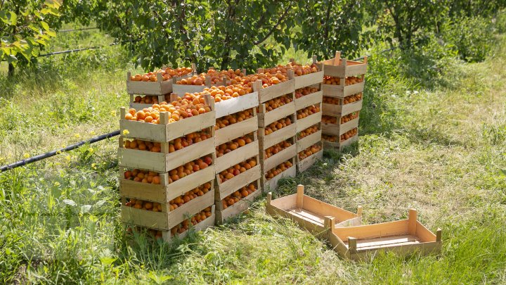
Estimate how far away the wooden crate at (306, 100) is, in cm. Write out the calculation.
Endpoints: (295, 104), (322, 96)
True size ~ 35.0 cm
Size in pixels = sqrt((322 - 295)**2 + (104 - 96)**2) = 28 px
Focal length ~ 560 px
Depth = focal length * true size / size in pixels = 560 * 35.0 / 28 = 700.0 cm
